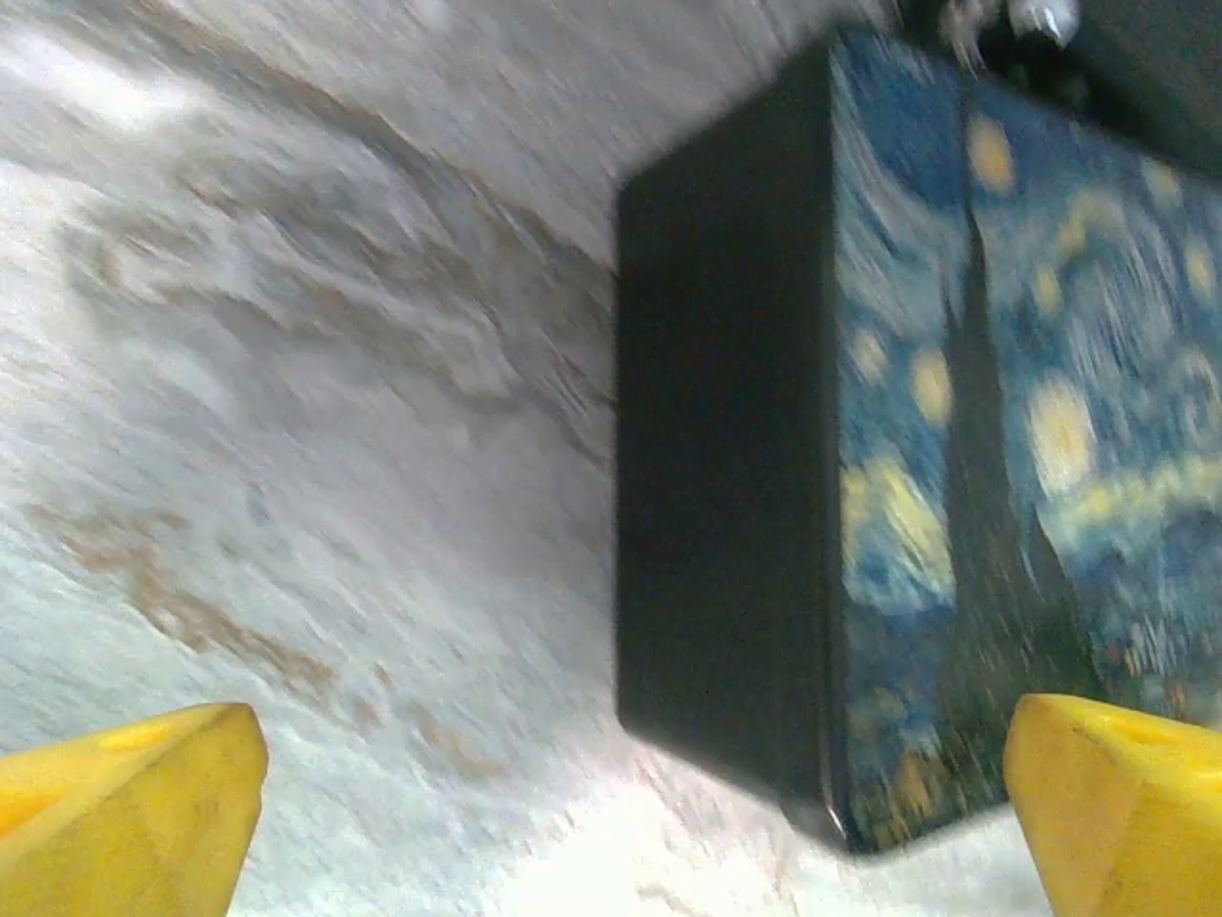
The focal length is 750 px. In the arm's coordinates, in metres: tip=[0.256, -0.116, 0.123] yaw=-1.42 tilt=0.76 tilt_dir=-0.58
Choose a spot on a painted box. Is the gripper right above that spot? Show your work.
Painted box: pixel (919, 339)
Where the gripper would land: (393, 634)
Offset right in the picture ~ 0.090 m
Offset up in the picture ~ 0.067 m
Picture right, in the arm's axes = (cos(yaw), sin(yaw)) = (cos(-1.42), sin(-1.42)) = (0.150, -0.989)
Picture up, in the arm's axes = (-sin(yaw), cos(yaw)) = (0.989, 0.150)
Move = offset right * picture right + offset up * picture up = 0.090 * (0.150, -0.989) + 0.067 * (0.989, 0.150) = (0.080, -0.079) m
Goal = tip + move = (0.256, -0.116) + (0.080, -0.079) = (0.336, -0.195) m
Distance to move = sqrt(0.080**2 + (-0.079)**2) = 0.112 m
Lined up (within 0.02 m)? 0.112 >= 0.02, so no
